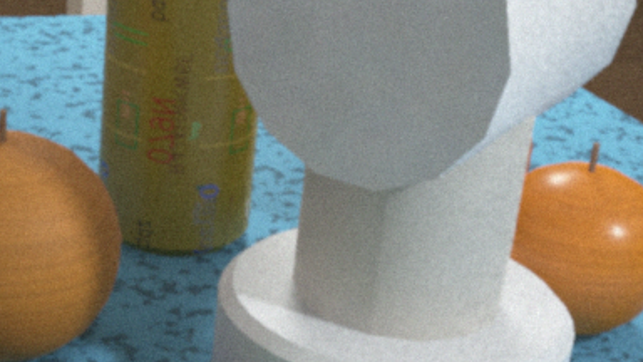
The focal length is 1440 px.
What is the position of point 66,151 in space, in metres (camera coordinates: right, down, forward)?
(-0.081, -0.009, 0.451)

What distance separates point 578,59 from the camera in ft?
1.37

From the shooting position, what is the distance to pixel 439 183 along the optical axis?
410mm

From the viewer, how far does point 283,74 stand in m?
0.40

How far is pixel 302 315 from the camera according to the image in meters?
0.43

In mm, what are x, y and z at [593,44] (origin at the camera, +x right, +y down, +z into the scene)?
(77, -39, 423)

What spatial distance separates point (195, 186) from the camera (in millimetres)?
528

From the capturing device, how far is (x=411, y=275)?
42.1 centimetres

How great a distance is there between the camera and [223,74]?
0.52m

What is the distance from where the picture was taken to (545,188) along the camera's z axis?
19.78 inches
